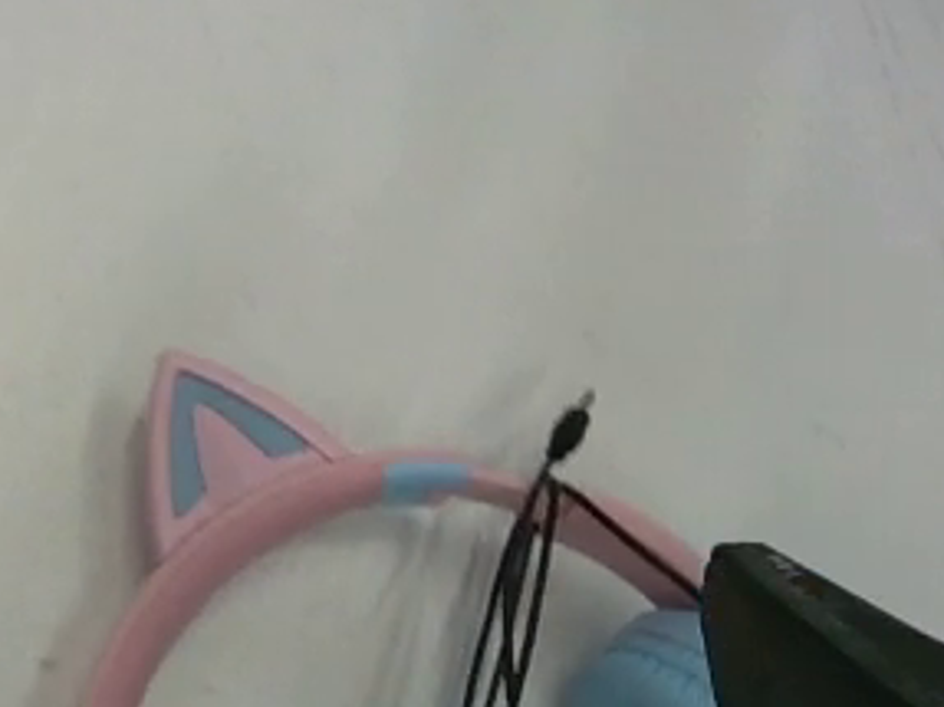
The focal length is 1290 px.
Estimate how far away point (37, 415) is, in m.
0.318
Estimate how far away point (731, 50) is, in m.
0.451
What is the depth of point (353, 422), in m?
0.352
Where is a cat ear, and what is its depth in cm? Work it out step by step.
Location: (228, 435)
Edges: (162, 355), (244, 494)
Size in the image = √((244 − 162)² + (494 − 355)²) = 161 px
Real size ≈ 4.1 cm
Depth = focal length × real size ÷ size in the image = 1290 × 4.1 ÷ 161 = 32.9 cm
